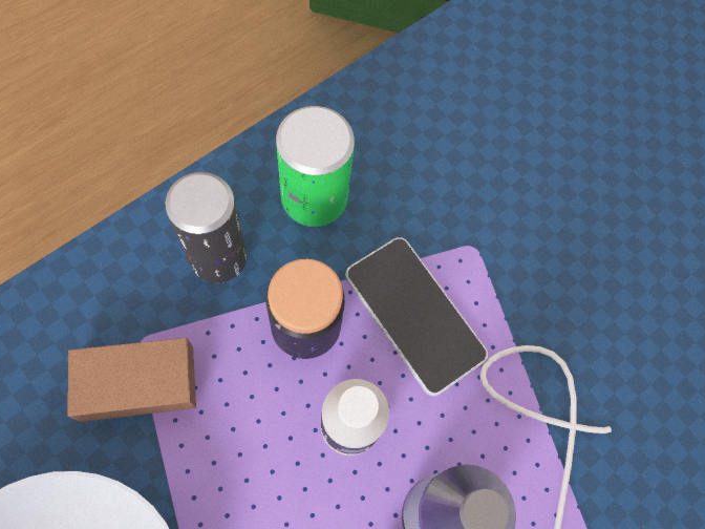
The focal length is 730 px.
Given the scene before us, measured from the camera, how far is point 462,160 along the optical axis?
29.91 inches

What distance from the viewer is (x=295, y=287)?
23.31 inches

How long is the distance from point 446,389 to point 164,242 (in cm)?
30.2

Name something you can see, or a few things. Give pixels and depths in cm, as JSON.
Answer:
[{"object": "box", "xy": [131, 379], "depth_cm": 62.8}, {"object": "can", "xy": [207, 226], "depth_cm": 57.7}, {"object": "phone", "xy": [417, 316], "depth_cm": 69.0}]

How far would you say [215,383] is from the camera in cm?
66.7

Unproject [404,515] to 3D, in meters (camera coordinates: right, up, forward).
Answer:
(0.044, -0.213, 0.617)

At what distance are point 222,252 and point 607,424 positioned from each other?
1.273 feet

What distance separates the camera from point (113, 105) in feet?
5.413

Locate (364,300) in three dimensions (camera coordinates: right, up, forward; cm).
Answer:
(1.2, -3.4, 69.2)

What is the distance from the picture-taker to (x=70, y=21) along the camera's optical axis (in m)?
1.715

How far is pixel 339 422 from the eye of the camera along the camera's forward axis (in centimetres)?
56.8

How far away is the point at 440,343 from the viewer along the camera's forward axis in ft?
2.237

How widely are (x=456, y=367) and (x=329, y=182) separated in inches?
8.19

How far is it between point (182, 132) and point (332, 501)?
1.171m

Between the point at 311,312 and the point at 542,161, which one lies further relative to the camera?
the point at 542,161

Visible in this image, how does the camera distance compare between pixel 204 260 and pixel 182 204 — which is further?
pixel 204 260

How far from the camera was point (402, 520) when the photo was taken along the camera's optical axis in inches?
24.88

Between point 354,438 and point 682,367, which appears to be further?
point 682,367
